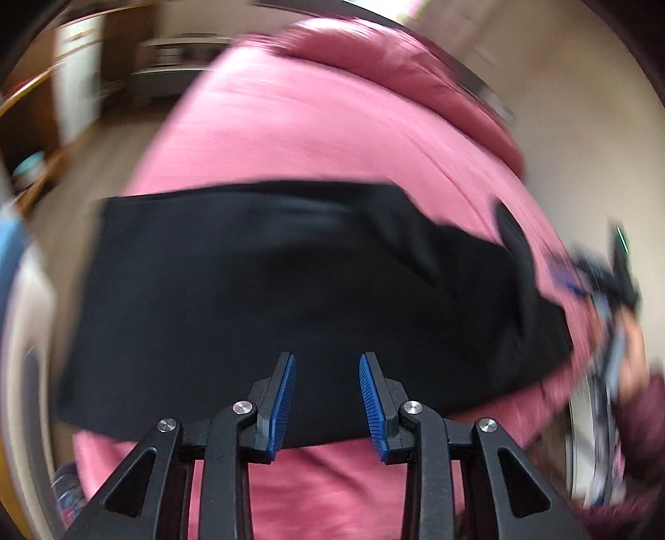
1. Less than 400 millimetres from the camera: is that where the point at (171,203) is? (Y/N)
Y
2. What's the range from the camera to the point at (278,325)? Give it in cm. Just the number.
20.6
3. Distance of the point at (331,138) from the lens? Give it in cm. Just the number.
38.1
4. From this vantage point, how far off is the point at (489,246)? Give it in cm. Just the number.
39.7
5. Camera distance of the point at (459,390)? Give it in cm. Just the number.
25.4
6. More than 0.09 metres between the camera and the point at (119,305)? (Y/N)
Y
